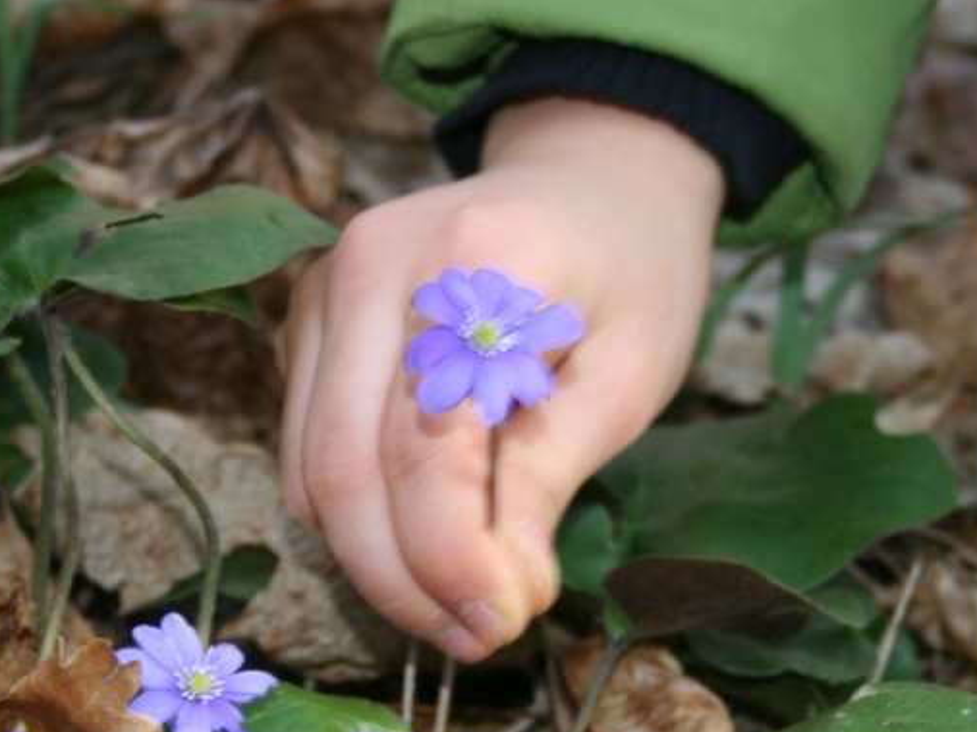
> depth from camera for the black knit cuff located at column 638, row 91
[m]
Roughly 0.347 meters.
